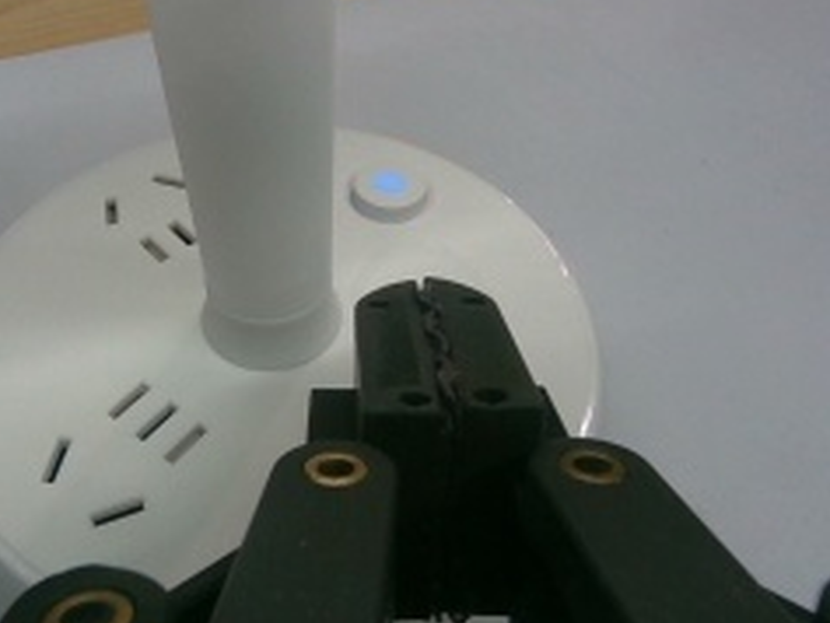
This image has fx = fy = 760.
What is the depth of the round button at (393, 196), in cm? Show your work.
Real span ≈ 1.5 cm
Endpoints: (351, 196), (425, 196)
Apparent span = 425 − 351 = 74 px
Distance = focal length × real span ÷ apparent span = 760 × 1.5 ÷ 74 = 15.4 cm
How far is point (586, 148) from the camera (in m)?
0.214
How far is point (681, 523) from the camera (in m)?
0.064
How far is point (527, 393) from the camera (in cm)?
7.9
